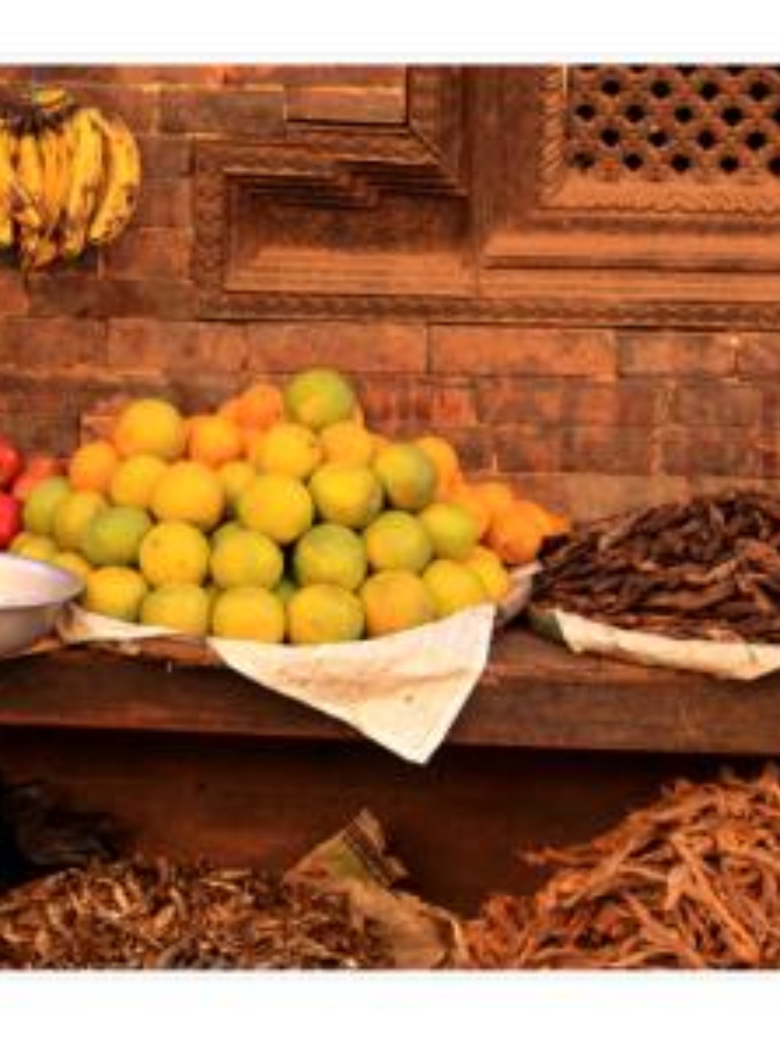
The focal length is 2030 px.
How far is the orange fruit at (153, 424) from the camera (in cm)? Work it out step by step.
Endpoints: (111, 431), (186, 431)
Physical size: about 17.5 cm
Size in the image = 186 - 111 = 75 px
Depth = focal length * physical size / size in the image = 2030 * 17.5 / 75 = 473.7 cm
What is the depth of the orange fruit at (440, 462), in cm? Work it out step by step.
Endpoints: (427, 435), (457, 483)
Physical size: about 13.5 cm
Size in the image = sqrt((457 - 427)^2 + (483 - 435)^2) = 57 px
Depth = focal length * physical size / size in the image = 2030 * 13.5 / 57 = 480.8 cm
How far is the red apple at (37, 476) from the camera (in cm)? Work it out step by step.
Endpoints: (10, 491), (59, 458)
Physical size: about 14.7 cm
Size in the image = sqrt((59 - 10)^2 + (491 - 458)^2) = 59 px
Depth = focal length * physical size / size in the image = 2030 * 14.7 / 59 = 505.8 cm
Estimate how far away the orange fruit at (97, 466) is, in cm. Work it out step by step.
Endpoints: (69, 462), (119, 462)
Physical size: about 11.8 cm
Size in the image = 119 - 69 = 50 px
Depth = focal length * physical size / size in the image = 2030 * 11.8 / 50 = 479.1 cm
